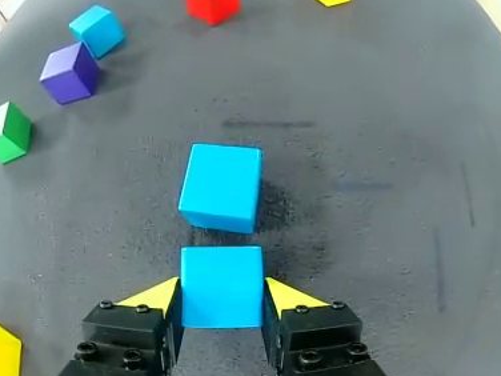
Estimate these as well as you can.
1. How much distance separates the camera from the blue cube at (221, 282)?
9.6 centimetres.
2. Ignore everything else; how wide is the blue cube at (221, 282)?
2.9 centimetres.
